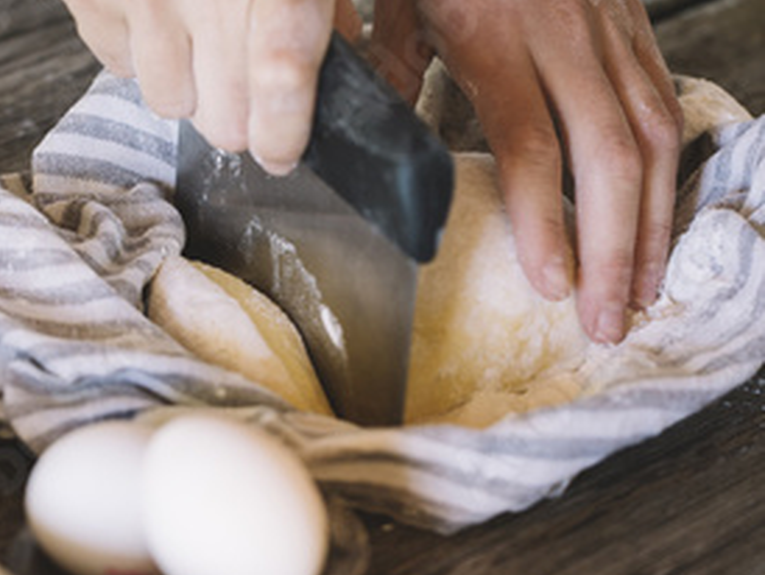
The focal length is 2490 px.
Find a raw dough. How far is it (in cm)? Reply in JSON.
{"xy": [450, 319], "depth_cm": 73.0}
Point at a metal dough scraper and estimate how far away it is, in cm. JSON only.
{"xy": [333, 230], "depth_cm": 71.1}
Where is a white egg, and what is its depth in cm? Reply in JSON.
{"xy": [233, 514], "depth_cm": 60.4}
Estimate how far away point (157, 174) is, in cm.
77.9
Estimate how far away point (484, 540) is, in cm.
66.0
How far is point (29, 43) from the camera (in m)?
0.906
